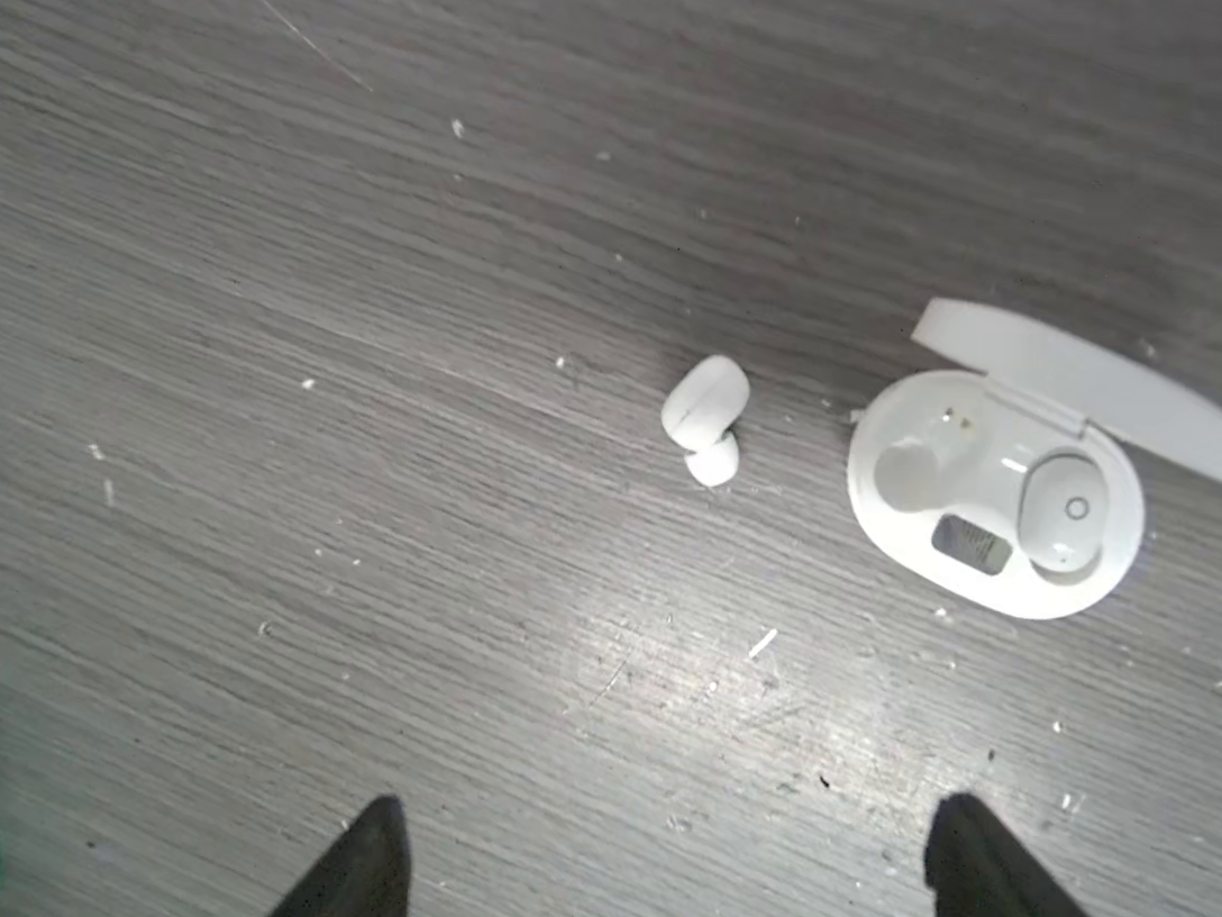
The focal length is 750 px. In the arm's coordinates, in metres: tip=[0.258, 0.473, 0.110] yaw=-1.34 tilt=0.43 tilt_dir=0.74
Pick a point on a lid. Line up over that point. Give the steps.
Lid: at (1028, 355)
Spot straight below the gripper: (751, 587)
Error right in the picture ≈ 0.051 m
Error up in the picture ≈ 0.055 m
Picture right, in the arm's axes = (cos(yaw), sin(yaw)) = (cos(-1.34), sin(-1.34)) = (0.229, -0.973)
Picture up, in the arm's axes = (-sin(yaw), cos(yaw)) = (0.973, 0.229)
Move = error right × picture right + error up × picture up = 0.051 × (0.229, -0.973) + 0.055 × (0.973, 0.229) = (0.065, -0.037) m
Goal = tip + move = (0.258, 0.473) + (0.065, -0.037) = (0.323, 0.436) m
Distance to move = √(0.065² + (-0.037)²) = 0.075 m
Already lined up (within 0.02 m)? 0.075 ≥ 0.02, so no
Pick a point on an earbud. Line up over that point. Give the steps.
Earbud: at (705, 402)
Spot straight below the gripper: (751, 587)
Error right in the picture ≈ -0.008 m
Error up in the picture ≈ 0.044 m
Picture right, in the arm's axes = (cos(yaw), sin(yaw)) = (cos(-1.34), sin(-1.34)) = (0.229, -0.973)
Picture up, in the arm's axes = (-sin(yaw), cos(yaw)) = (0.973, 0.229)
Move = error right × picture right + error up × picture up = -0.008 × (0.229, -0.973) + 0.044 × (0.973, 0.229) = (0.041, 0.018) m
Goal = tip + move = (0.258, 0.473) + (0.041, 0.018) = (0.299, 0.491) m
Distance to move = √(0.041² + 0.018²) = 0.045 m
Already lined up (within 0.02 m)? 0.045 ≥ 0.02, so no
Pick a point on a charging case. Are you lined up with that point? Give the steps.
Charging case: at (953, 439)
Spot straight below the gripper: (751, 587)
Error right in the picture ≈ 0.044 m
Error up in the picture ≈ 0.038 m
Picture right, in the arm's axes = (cos(yaw), sin(yaw)) = (cos(-1.34), sin(-1.34)) = (0.229, -0.973)
Picture up, in the arm's axes = (-sin(yaw), cos(yaw)) = (0.973, 0.229)
Move = error right × picture right + error up × picture up = 0.044 × (0.229, -0.973) + 0.038 × (0.973, 0.229) = (0.047, -0.034) m
Goal = tip + move = (0.258, 0.473) + (0.047, -0.034) = (0.305, 0.439) m
Distance to move = √(0.047² + (-0.034)²) = 0.058 m
Lined up (within 0.02 m)? 0.058 ≥ 0.02, so no
